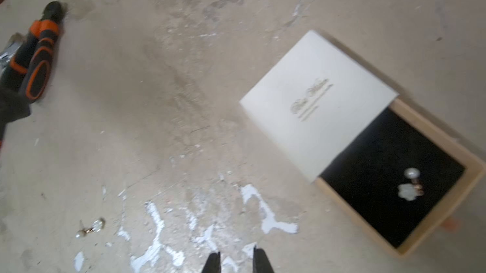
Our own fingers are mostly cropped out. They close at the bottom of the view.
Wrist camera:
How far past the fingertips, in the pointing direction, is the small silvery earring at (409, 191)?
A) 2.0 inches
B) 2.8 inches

B)

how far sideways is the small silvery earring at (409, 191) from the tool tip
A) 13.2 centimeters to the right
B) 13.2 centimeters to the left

A)

